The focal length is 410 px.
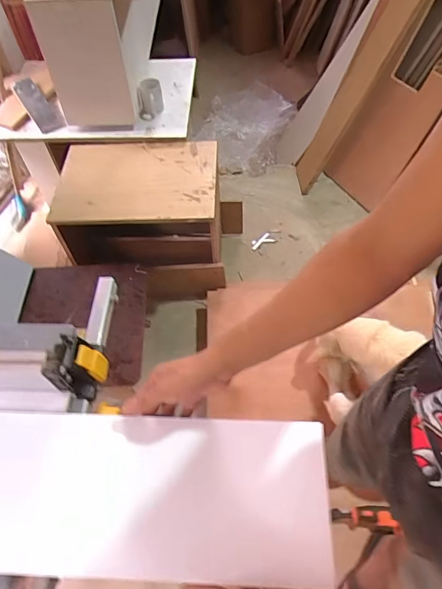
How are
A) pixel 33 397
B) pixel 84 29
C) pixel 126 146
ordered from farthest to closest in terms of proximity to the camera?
1. pixel 126 146
2. pixel 84 29
3. pixel 33 397

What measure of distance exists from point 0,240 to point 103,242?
0.52m

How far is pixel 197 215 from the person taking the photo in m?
1.29

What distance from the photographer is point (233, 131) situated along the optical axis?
8.612 feet

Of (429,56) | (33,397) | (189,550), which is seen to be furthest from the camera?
(429,56)

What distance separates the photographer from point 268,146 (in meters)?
2.54

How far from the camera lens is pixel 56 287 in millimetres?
1300

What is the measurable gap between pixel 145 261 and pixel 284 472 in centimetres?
129.5

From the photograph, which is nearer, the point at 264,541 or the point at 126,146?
the point at 264,541

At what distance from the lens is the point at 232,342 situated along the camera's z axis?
0.48 meters

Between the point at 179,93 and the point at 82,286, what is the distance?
81.2cm

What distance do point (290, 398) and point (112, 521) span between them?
3.186ft

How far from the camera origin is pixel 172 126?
1.52m

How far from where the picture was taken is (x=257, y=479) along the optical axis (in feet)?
1.71

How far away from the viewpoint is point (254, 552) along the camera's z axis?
1.564ft

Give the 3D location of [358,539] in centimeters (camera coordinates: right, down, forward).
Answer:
(37.9, 67.6, 113.4)

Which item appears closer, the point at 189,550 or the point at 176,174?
the point at 189,550

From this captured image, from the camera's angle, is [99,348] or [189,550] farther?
[99,348]

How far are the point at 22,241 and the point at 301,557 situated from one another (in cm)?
165.5

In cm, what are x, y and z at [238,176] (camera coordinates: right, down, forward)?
(8.6, -57.4, 200.3)

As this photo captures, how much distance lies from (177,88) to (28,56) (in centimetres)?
74.6

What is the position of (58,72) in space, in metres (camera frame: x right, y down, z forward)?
(-0.501, -0.683, 1.266)

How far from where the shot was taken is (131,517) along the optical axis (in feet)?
1.59
